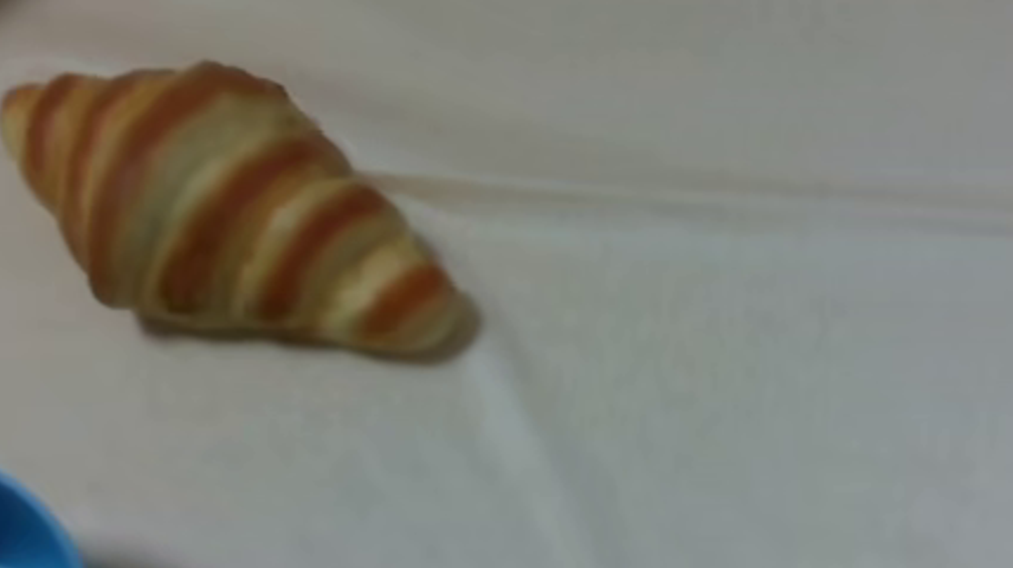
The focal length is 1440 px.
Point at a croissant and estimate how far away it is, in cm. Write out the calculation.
Position in the image: (207, 207)
Edges: (219, 330), (250, 77)
Size in the image = sqrt((250 - 219)^2 + (330 - 77)^2) = 255 px
Real size ≈ 7.6 cm
Depth = focal length * real size / size in the image = 1440 * 7.6 / 255 = 42.9 cm
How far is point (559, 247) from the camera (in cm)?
45.7
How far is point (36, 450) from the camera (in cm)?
42.2
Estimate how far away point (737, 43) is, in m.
0.49
